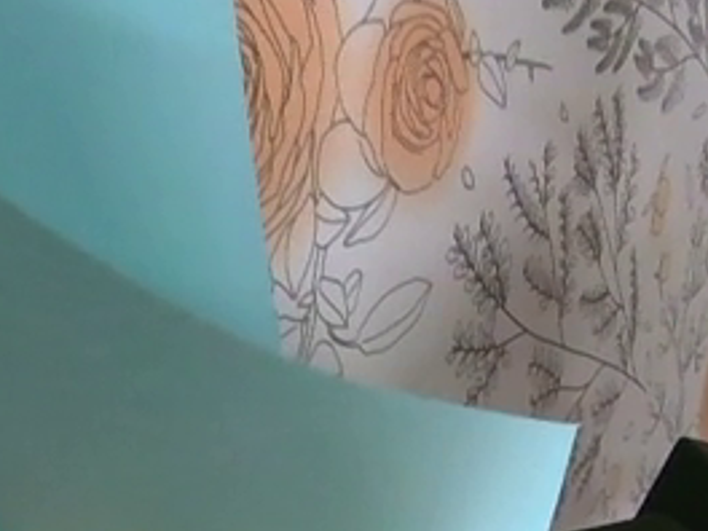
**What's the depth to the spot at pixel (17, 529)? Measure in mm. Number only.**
89

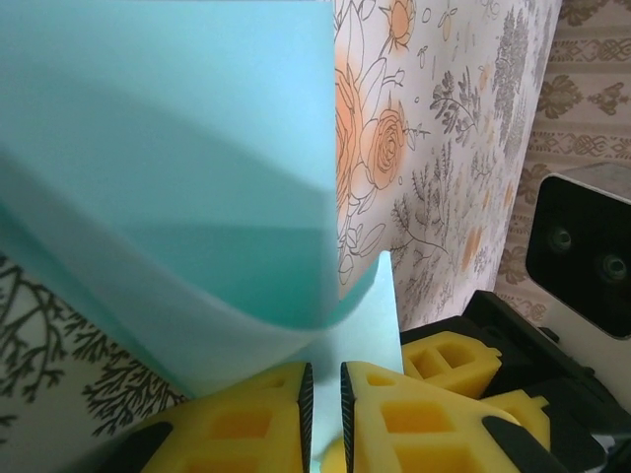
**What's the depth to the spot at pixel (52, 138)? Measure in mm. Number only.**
43

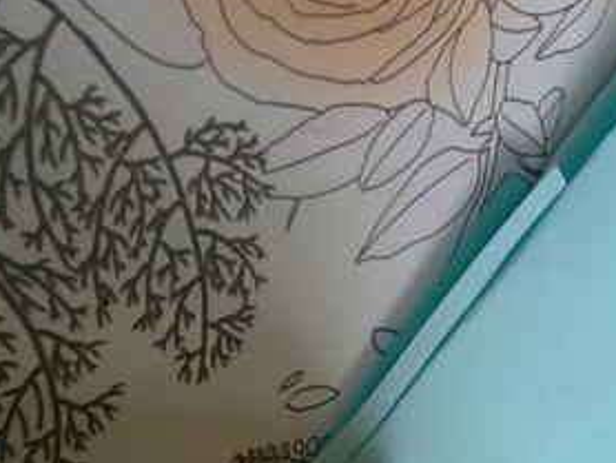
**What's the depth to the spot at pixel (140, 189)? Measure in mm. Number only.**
71

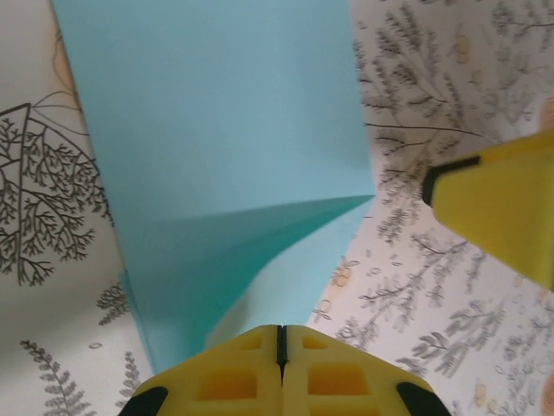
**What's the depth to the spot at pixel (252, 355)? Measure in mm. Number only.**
74

